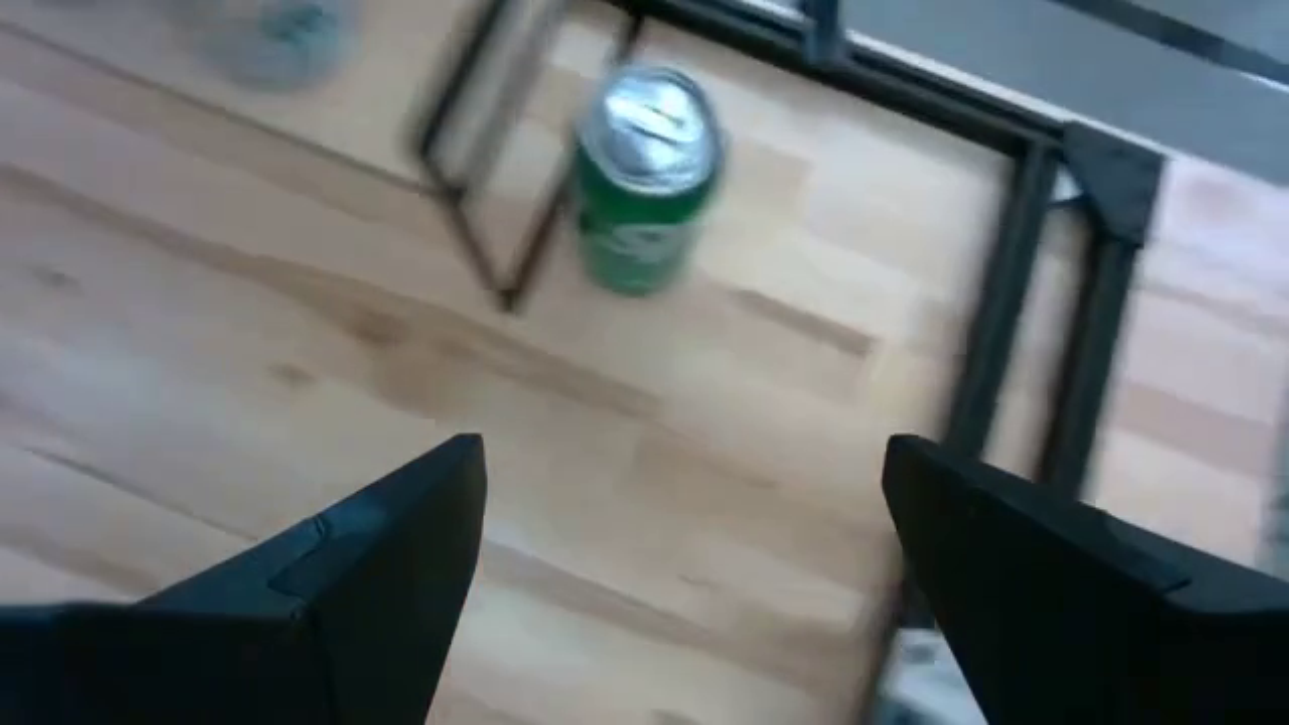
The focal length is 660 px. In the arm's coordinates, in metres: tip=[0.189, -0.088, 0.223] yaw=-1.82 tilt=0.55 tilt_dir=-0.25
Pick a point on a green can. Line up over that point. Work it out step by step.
Green can: pixel (651, 150)
Going straight down, the gripper lands at: (664, 482)
Offset right in the image ≈ -0.008 m
Offset up in the image ≈ 0.120 m
Image right, in the arm's axes = (cos(yaw), sin(yaw)) = (cos(-1.82), sin(-1.82)) = (-0.247, -0.969)
Image up, in the arm's axes = (-sin(yaw), cos(yaw)) = (0.969, -0.247)
Move = offset right · image right + offset up · image up = -0.008 · (-0.247, -0.969) + 0.120 · (0.969, -0.247) = (0.118, -0.022) m
Goal = tip + move = (0.189, -0.088) + (0.118, -0.022) = (0.307, -0.110) m
Length of the move = √(0.118² + (-0.022)²) = 0.120 m
Lined up before the move (within 0.02 m)? 0.120 ≥ 0.02, so no
